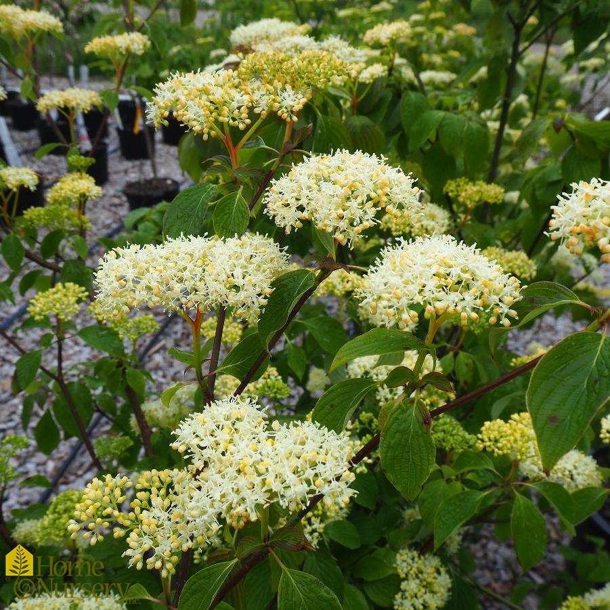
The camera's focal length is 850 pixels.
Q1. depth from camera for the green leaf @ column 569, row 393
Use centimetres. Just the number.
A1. 38.7

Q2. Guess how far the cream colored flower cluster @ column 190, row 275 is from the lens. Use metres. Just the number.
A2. 0.460

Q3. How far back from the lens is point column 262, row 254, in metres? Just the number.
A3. 0.485

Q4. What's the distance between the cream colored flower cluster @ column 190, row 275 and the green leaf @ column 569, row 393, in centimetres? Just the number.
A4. 20.4

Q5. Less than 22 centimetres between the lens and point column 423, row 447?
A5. no

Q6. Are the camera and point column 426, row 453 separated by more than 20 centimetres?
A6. yes

